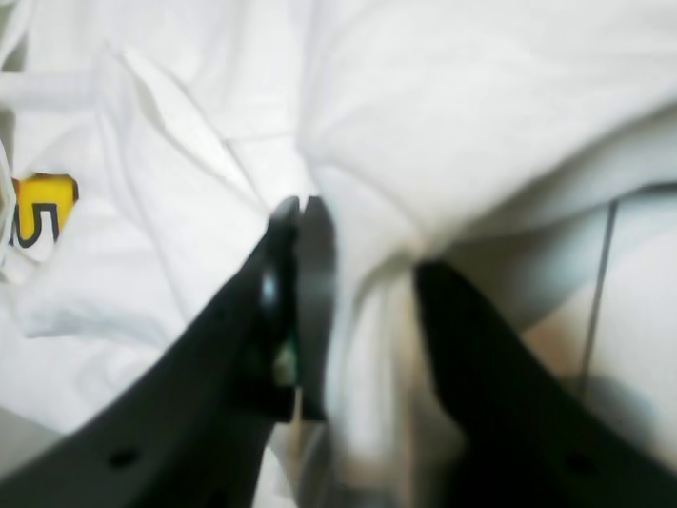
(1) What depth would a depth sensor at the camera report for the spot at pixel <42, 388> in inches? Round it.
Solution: 8
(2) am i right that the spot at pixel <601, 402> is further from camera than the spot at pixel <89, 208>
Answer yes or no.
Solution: No.
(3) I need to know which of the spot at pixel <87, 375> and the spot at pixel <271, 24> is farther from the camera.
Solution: spot at pixel <87, 375>
